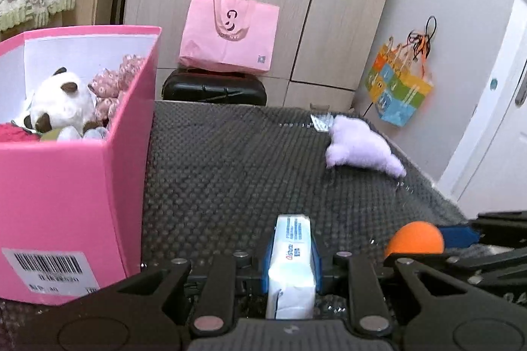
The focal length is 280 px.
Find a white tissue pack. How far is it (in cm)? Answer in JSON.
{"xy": [292, 268], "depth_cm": 10.3}
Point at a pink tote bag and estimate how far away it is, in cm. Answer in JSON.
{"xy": [229, 37], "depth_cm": 84.0}
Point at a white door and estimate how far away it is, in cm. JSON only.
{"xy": [524, 94], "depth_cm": 63.3}
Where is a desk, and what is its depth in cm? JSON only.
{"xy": [229, 177], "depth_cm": 26.4}
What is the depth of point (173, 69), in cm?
94.8
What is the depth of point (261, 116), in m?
0.395
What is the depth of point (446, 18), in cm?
74.2
